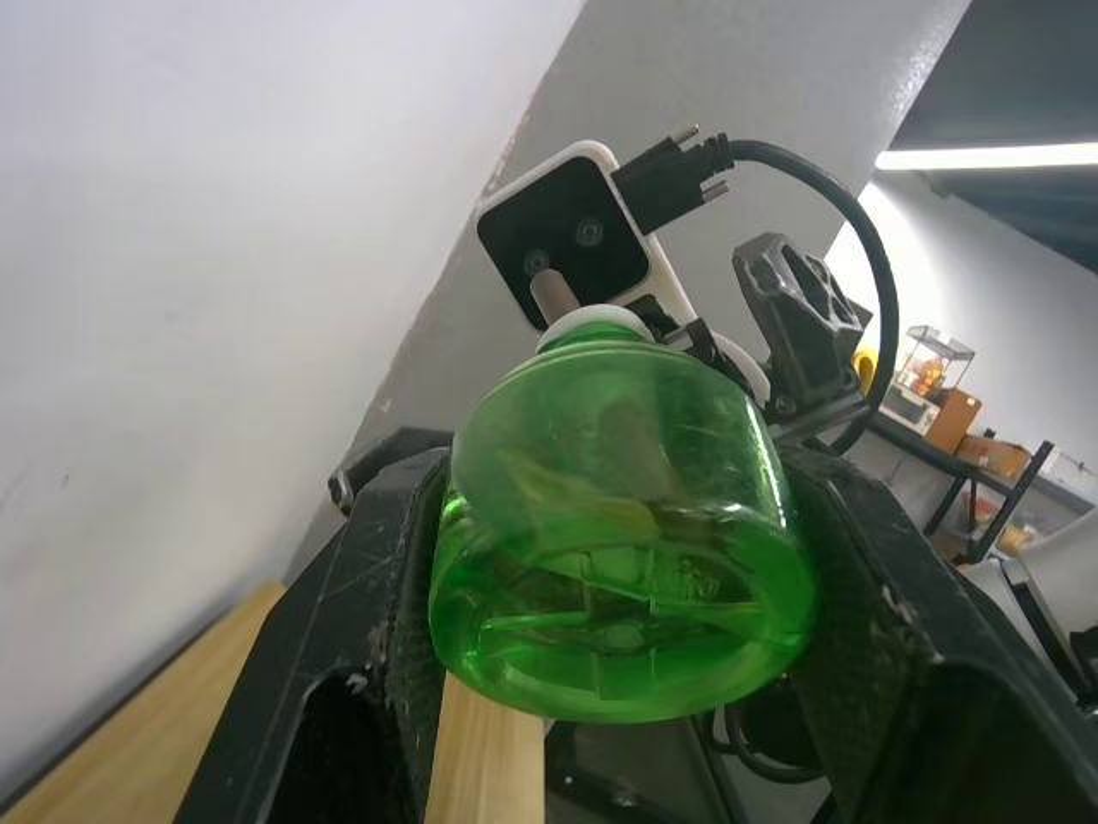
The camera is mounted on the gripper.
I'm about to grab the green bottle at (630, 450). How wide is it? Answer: about 3.9 centimetres
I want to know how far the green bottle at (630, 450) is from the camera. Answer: about 7.3 centimetres
